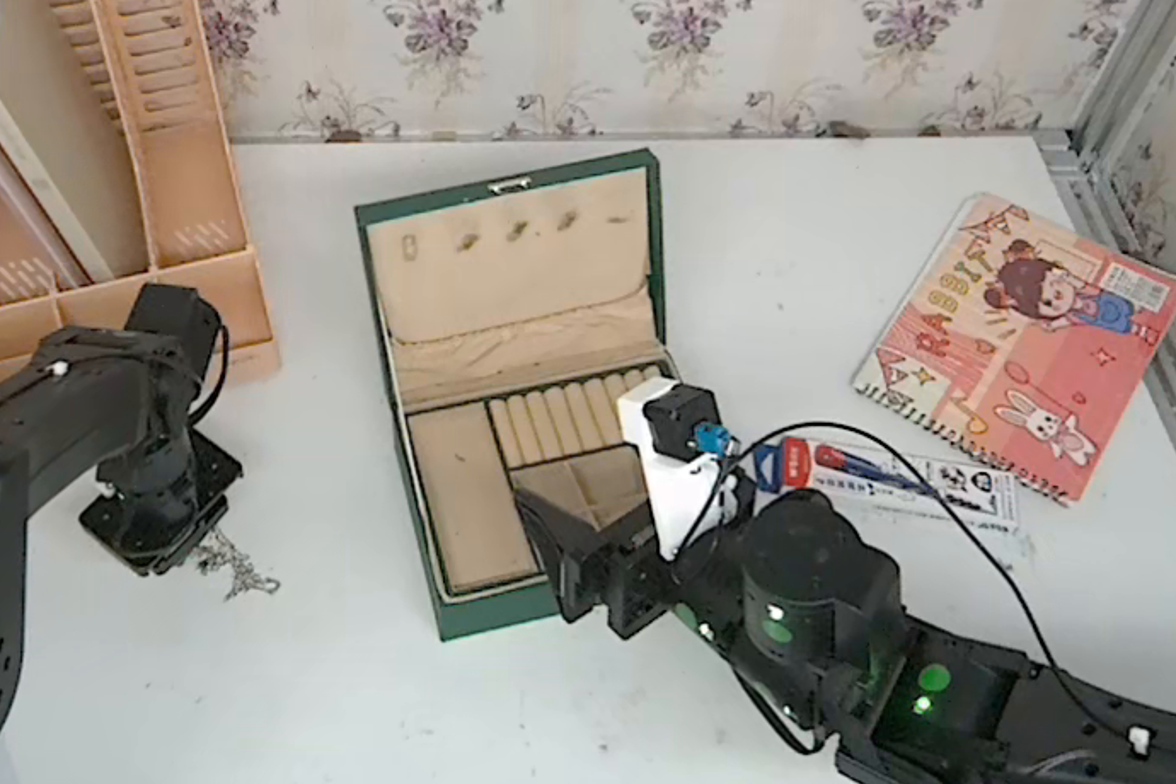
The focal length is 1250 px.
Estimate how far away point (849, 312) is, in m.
1.10
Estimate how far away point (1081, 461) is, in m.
1.00
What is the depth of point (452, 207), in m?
0.91
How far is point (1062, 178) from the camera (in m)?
1.23
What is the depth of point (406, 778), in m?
0.85
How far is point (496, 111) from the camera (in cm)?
125.2
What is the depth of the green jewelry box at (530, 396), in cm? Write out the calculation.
Actual size ≈ 21.9 cm
Edges: (396, 422), (665, 371)
Size in the image = √((665 − 396)² + (422 − 371)²) = 274 px
Distance from the camera = focal length × actual size ÷ size in the image = 1250 × 21.9 ÷ 274 = 99.9 cm
